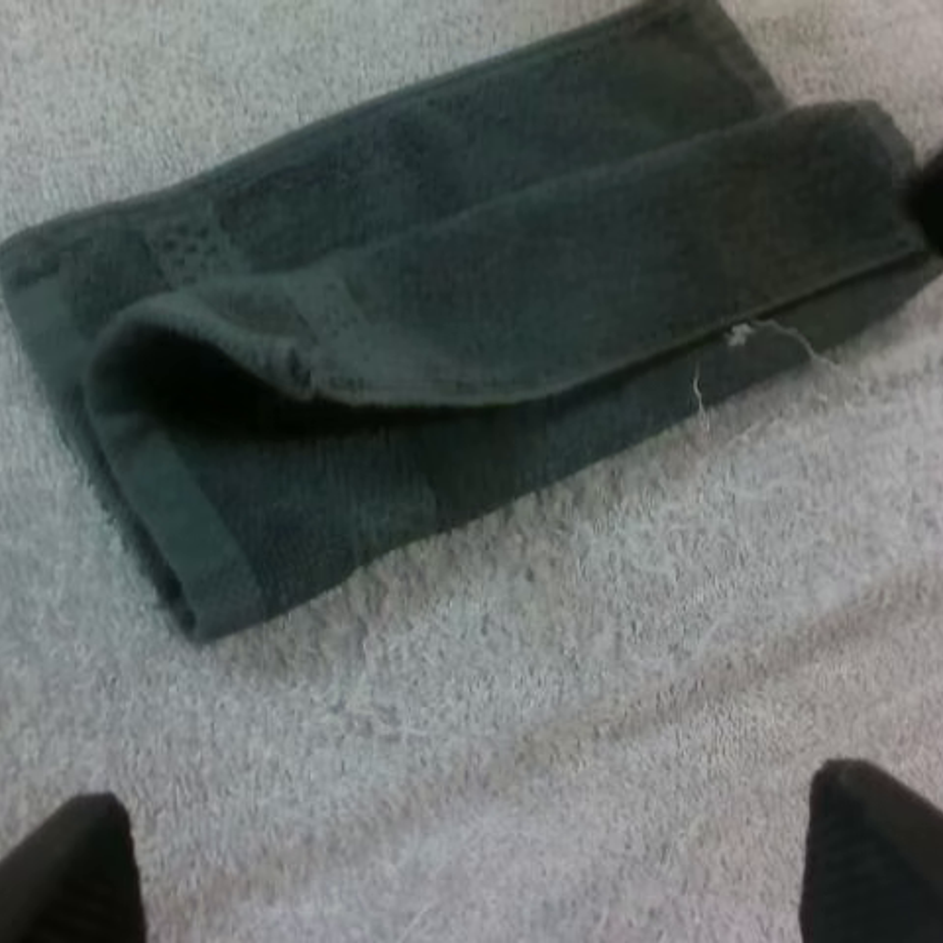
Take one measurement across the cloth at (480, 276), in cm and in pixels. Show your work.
True span ≈ 13.4 cm
Edge pixels: (397, 96), (571, 472)
Apparent span = √((571 − 397)² + (472 − 96)²) = 414 px
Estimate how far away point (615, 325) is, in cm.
36.9
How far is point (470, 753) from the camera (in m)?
0.320
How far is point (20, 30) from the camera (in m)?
0.350
